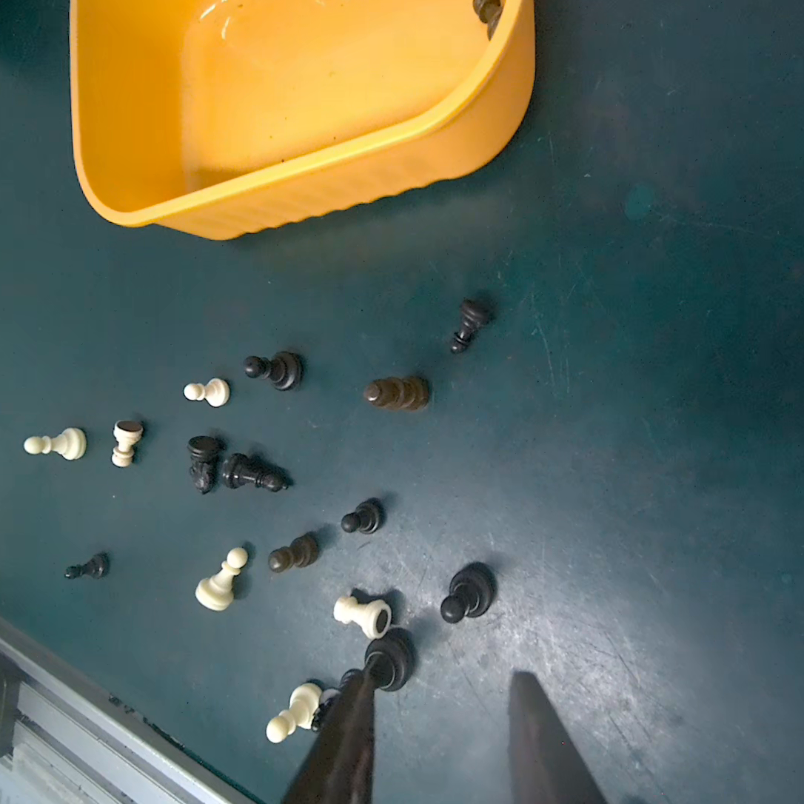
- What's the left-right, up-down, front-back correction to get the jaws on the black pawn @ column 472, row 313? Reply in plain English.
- To bring the fingertips to the black pawn @ column 472, row 313, the gripper must move 2.1cm to the right, 2.6cm up and 16.9cm forward.
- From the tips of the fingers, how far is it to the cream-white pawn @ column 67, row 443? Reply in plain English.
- The cream-white pawn @ column 67, row 443 lies roughly 37.1cm from the fingertips.
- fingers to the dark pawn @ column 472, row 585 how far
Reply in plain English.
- Distance from the fingertips to the dark pawn @ column 472, row 585: 14.6cm.
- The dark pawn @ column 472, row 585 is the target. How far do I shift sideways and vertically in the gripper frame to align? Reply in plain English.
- Aligning the claw with the dark pawn @ column 472, row 585 in the gripper's frame takes 2.1cm to the right and 8.2cm down.
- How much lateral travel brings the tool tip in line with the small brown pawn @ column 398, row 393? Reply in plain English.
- Measured left/right from the fingertips, the small brown pawn @ column 398, row 393 sits 1.4cm to the left.
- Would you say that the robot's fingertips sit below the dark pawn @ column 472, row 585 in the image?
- Yes.
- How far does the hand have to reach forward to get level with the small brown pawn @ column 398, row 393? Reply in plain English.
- The forward distance from the fingertips along the tool axis to the small brown pawn @ column 398, row 393 is 15.5cm.
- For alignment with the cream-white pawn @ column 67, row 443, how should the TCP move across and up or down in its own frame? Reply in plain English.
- In the end effector's frame, pointing the fingers straight at the cream-white pawn @ column 67, row 443 calls for a shift of 26.0cm to the left and 8.4cm down.
